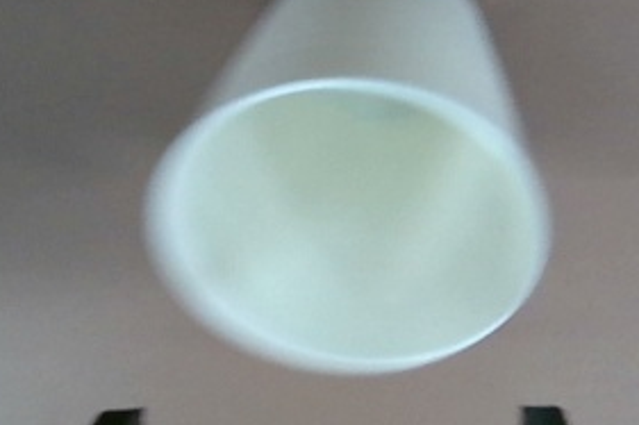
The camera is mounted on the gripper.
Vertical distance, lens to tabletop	8.2 in
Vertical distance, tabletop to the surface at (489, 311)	3.3 in
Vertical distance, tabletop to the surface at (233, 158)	2.3 in
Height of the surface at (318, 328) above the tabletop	3.1 in
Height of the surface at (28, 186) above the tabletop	0.0 in
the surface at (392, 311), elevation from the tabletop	3.0 in
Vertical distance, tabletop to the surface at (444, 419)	0.0 in
